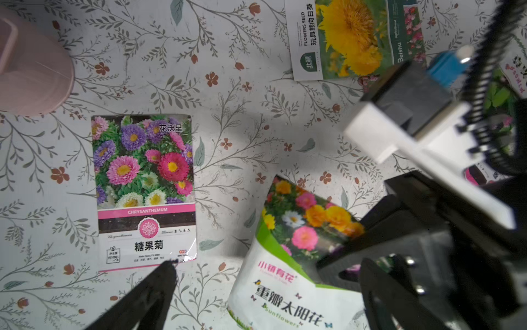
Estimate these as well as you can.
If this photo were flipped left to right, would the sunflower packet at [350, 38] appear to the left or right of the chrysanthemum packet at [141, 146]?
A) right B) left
B
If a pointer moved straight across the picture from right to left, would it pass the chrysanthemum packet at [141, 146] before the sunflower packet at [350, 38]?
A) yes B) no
B
